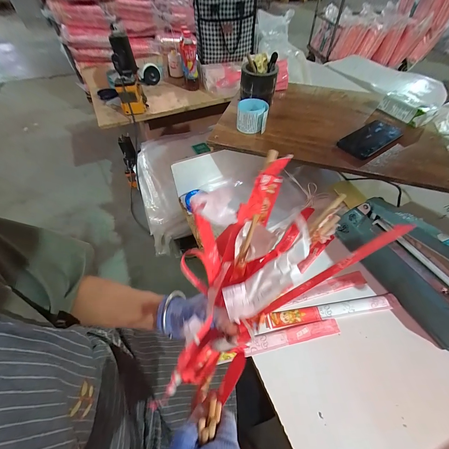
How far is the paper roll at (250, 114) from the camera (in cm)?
52.1
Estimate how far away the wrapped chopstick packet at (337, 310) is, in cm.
42.1
